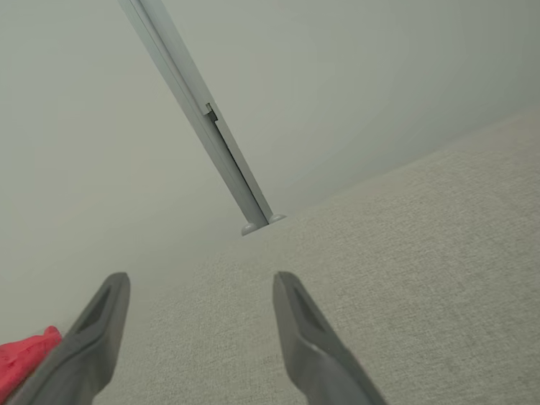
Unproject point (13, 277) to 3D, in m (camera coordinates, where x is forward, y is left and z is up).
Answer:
(0.823, 0.687, -0.194)

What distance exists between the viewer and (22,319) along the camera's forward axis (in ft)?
2.907

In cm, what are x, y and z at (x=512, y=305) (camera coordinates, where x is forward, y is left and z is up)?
(21.7, -13.2, -5.8)

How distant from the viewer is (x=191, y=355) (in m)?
0.279

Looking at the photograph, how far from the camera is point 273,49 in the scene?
25.03 inches

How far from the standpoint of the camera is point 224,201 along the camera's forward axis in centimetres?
76.6

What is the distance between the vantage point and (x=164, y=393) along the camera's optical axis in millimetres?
253

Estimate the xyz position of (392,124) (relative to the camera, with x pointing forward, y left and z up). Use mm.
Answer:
(696, -208, 132)

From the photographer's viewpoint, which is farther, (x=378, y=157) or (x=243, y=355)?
(x=378, y=157)

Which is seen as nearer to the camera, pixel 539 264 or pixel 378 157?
pixel 539 264

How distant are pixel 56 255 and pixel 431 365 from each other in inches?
34.10

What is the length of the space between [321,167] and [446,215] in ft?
1.386

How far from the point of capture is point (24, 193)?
731 mm

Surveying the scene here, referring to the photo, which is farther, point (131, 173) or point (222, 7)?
point (131, 173)

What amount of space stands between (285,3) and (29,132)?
1.777 feet

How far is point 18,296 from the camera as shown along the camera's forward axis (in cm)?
85.1

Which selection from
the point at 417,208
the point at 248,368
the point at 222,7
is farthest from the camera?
the point at 222,7

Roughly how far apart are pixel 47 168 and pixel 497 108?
855 millimetres

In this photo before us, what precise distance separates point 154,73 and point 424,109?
1.564 feet

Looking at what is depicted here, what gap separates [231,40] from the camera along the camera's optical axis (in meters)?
0.627

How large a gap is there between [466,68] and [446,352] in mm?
581

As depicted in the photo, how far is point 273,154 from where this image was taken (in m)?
0.714

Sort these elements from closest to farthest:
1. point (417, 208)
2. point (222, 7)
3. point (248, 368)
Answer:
point (248, 368)
point (417, 208)
point (222, 7)
